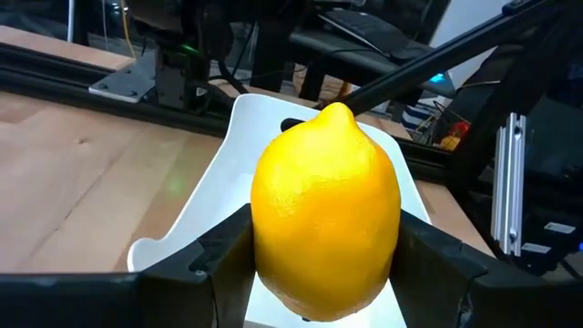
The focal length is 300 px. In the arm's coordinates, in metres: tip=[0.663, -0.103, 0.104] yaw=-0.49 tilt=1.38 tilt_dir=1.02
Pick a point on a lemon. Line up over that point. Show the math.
Lemon: at (326, 199)
Where the gripper would land: (321, 218)
Offset right in the image ≈ -0.008 m
Offset up in the image ≈ -0.020 m, ignoring height (the point only appears above the landing spot because of the viewpoint)
Image right, in the arm's axes = (cos(yaw), sin(yaw)) = (cos(-0.49), sin(-0.49)) = (0.882, -0.471)
Image up, in the arm's axes = (-sin(yaw), cos(yaw)) = (0.471, 0.882)
Move = offset right × image right + offset up × image up = -0.008 × (0.882, -0.471) + (-0.020) × (0.471, 0.882) = (-0.016, -0.014) m
New position = tip + move = (0.663, -0.103) + (-0.016, -0.014) = (0.647, -0.117) m
Distance to move = √((-0.016)² + (-0.014)²) = 0.021 m
Lined up before the move (within 0.02 m)? 0.021 ≥ 0.02, so no
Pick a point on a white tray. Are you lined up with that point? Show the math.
White tray: at (152, 251)
Where the gripper would land: (321, 218)
Offset right in the image ≈ -0.060 m
Offset up in the image ≈ 0.001 m
Image right, in the arm's axes = (cos(yaw), sin(yaw)) = (cos(-0.49), sin(-0.49)) = (0.882, -0.471)
Image up, in the arm's axes = (-sin(yaw), cos(yaw)) = (0.471, 0.882)
Move = offset right × image right + offset up × image up = -0.060 × (0.882, -0.471) + 0.001 × (0.471, 0.882) = (-0.052, 0.029) m
New position = tip + move = (0.663, -0.103) + (-0.052, 0.029) = (0.611, -0.074) m
Distance to move = √((-0.052)² + 0.029²) = 0.060 m
Lined up (within 0.02 m)? 0.060 ≥ 0.02, so no
